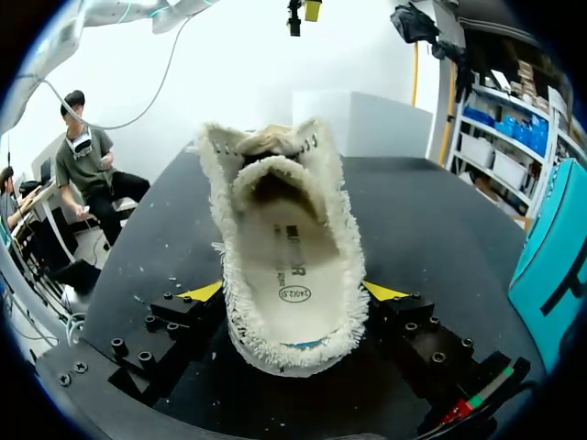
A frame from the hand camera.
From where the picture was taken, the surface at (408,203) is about 23.4 centimetres away.
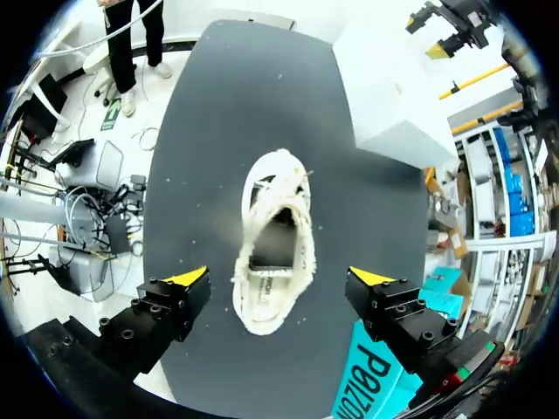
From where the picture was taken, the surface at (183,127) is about 25.7 centimetres away.
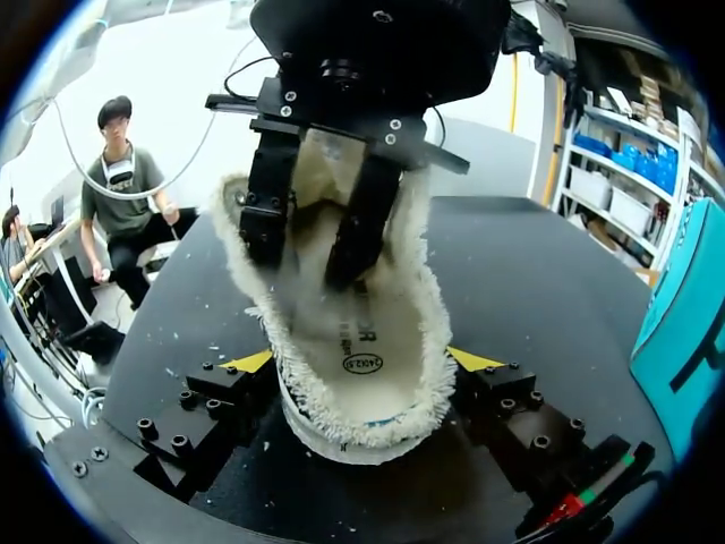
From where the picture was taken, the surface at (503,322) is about 15.1 centimetres away.
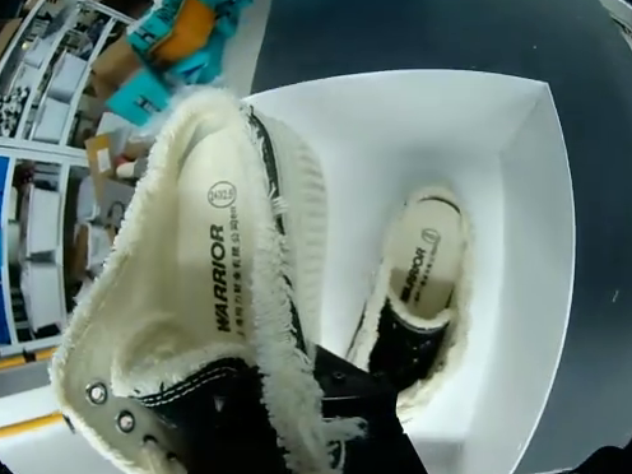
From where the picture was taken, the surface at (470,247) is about 19.3 centimetres away.
